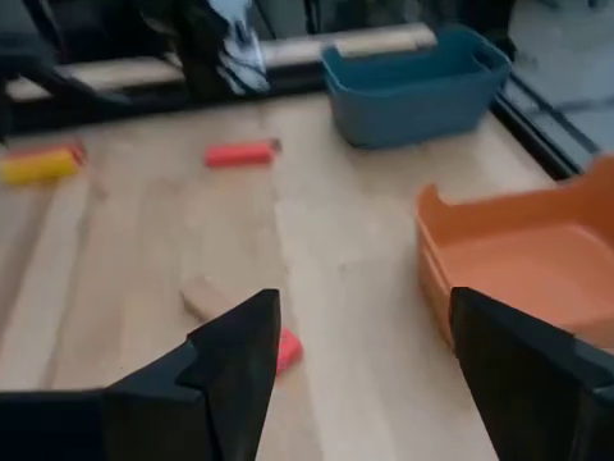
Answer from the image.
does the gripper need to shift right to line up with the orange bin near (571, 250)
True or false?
True.

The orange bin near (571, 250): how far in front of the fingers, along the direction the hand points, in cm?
~24.5 centimetres.

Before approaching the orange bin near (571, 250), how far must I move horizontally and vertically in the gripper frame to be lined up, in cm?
Right: 20.5 centimetres; down: 8.9 centimetres.

